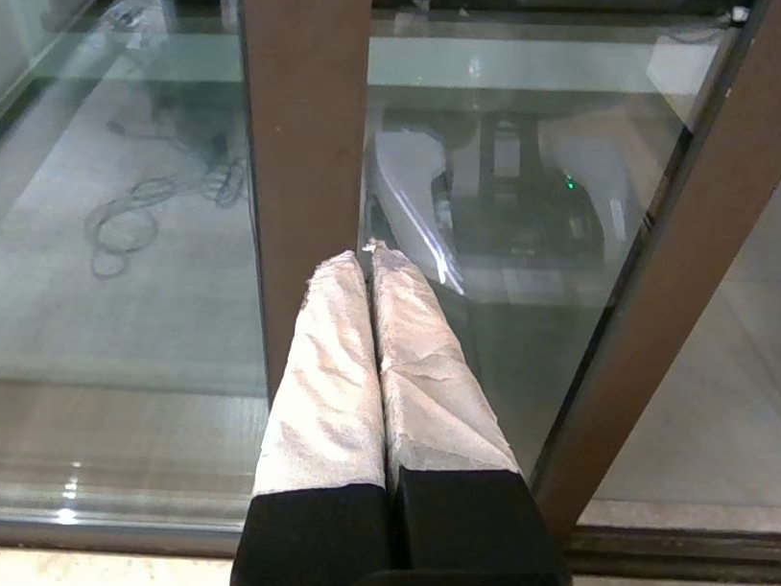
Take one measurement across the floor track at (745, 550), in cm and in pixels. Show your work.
True size ≈ 8.6 cm
Edge pixels: (744, 582), (746, 533)
Apparent size = √((746 − 744)² + (582 − 533)²) = 49 px
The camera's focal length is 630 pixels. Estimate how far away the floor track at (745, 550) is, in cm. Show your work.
Depth = focal length × true size ÷ apparent size = 630 × 8.6 ÷ 49 = 110.6 cm
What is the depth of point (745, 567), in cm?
105.0
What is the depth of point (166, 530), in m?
0.95
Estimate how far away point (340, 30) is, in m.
0.38
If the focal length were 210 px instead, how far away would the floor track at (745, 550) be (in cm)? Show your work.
Depth = focal length × true size ÷ apparent size = 210 × 8.6 ÷ 49 = 36.9 cm
